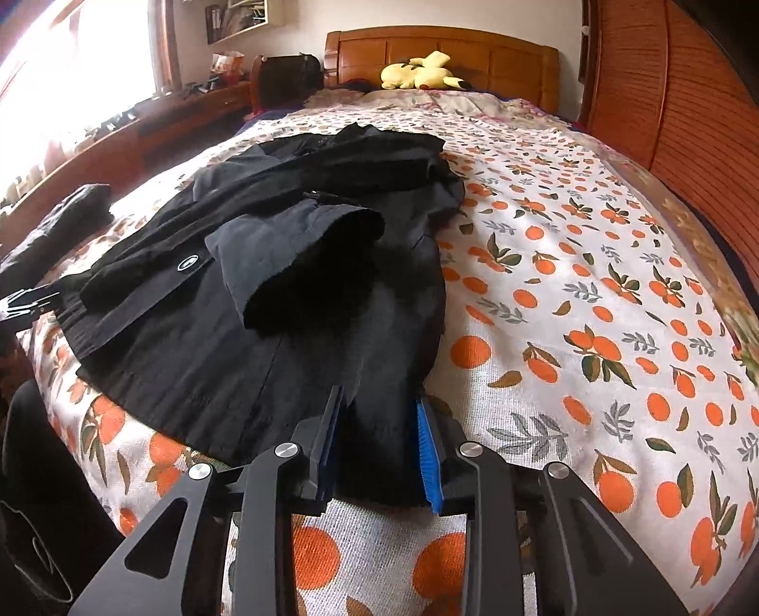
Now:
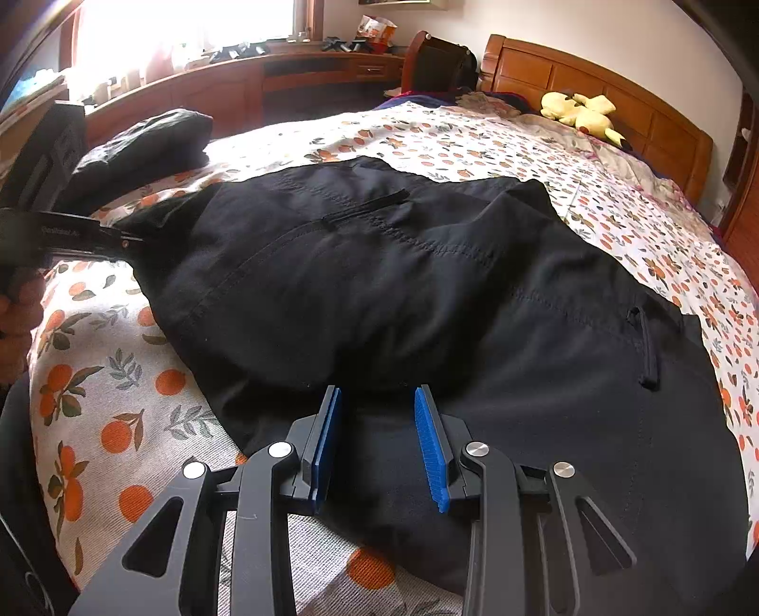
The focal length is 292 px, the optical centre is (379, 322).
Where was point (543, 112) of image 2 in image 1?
[384, 85]
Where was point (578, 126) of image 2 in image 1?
[417, 85]
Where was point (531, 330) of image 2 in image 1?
[261, 204]
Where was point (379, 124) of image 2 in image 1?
[225, 149]
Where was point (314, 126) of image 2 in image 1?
[182, 168]
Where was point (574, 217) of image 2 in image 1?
hidden
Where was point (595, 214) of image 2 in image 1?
hidden
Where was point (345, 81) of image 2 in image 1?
[207, 120]
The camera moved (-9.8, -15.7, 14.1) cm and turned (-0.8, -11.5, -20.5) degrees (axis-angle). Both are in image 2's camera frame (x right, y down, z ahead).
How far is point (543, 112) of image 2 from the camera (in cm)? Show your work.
In image 1: (384, 85)
Lens distortion: too large to triangulate
Estimated depth ≈ 102.6 cm
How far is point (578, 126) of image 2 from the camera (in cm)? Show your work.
In image 1: (417, 85)
Lens distortion: too large to triangulate
Estimated depth ≈ 94.3 cm
